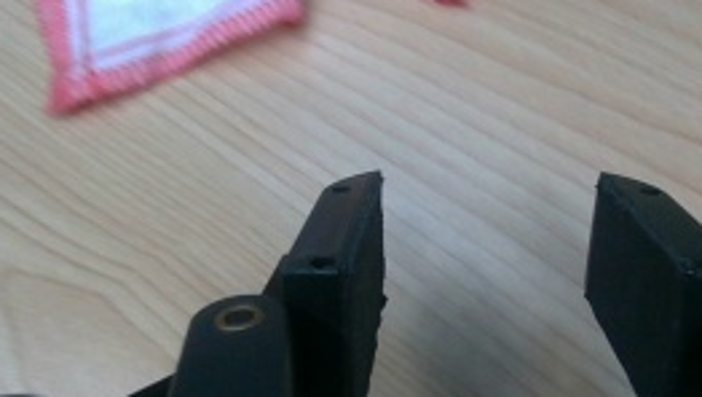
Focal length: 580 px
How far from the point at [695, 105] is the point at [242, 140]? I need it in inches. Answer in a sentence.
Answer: It comes to 4.7 inches.
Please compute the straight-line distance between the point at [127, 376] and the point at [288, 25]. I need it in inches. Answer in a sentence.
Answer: I'd say 4.0 inches.
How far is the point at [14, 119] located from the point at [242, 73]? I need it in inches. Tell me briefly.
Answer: 2.4 inches
